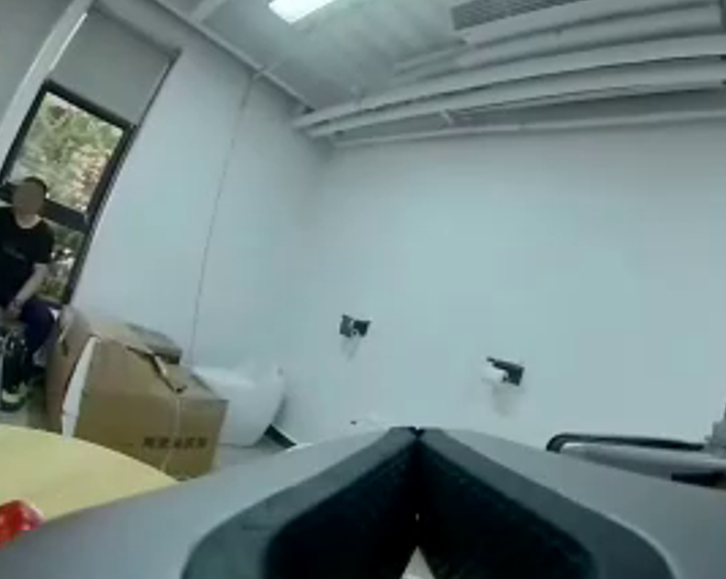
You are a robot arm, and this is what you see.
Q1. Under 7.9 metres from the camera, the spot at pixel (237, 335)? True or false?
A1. true

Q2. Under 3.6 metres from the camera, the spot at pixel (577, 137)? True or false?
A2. true

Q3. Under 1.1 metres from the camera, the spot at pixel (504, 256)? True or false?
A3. false

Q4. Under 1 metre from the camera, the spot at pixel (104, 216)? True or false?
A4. false

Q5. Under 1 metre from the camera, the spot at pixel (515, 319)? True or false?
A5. false

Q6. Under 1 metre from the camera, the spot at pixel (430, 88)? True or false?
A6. false

